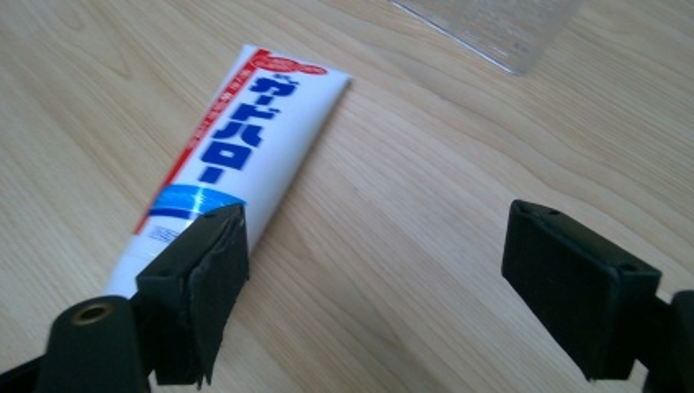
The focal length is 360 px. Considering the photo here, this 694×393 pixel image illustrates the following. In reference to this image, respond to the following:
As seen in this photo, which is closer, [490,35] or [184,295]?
[184,295]

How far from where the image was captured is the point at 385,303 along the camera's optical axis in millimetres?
151

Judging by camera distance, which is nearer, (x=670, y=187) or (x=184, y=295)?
(x=184, y=295)

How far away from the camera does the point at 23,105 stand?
0.18m

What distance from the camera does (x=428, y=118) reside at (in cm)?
18.8

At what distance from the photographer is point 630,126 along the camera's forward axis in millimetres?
191

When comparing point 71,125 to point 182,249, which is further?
point 71,125

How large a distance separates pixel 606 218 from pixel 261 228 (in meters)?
0.16

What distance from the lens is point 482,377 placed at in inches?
5.59

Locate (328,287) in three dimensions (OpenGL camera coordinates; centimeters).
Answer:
(-0.8, -3.9, -15.3)

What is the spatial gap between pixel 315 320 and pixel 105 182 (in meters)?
0.12

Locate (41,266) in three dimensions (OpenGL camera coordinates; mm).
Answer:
(-132, -30, -153)

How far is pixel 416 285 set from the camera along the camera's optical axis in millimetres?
155

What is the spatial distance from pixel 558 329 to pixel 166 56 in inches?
8.61

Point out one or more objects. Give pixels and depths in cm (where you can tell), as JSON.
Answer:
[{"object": "clear box", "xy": [491, 28]}, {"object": "tube", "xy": [238, 148], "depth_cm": 14.6}]

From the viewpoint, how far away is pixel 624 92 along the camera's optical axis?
0.655 ft

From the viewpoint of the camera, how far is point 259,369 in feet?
0.46

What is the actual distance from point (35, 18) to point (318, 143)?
185mm
